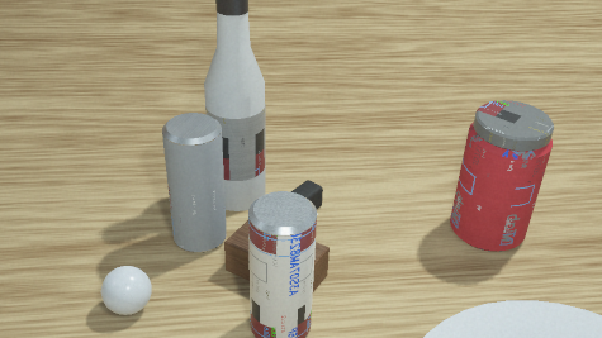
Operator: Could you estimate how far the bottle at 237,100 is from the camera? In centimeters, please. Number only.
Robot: 65
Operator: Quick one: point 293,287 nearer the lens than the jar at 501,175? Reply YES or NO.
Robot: YES
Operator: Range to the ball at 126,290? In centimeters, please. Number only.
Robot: 58
